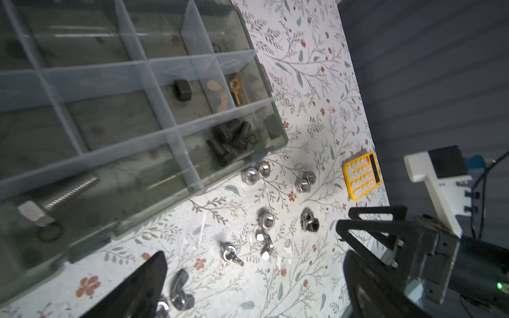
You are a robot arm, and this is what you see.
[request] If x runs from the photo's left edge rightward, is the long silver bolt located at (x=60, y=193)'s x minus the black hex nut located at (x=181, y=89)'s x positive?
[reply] no
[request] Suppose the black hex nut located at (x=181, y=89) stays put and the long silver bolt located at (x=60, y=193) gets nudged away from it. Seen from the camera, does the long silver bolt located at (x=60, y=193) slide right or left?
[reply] left
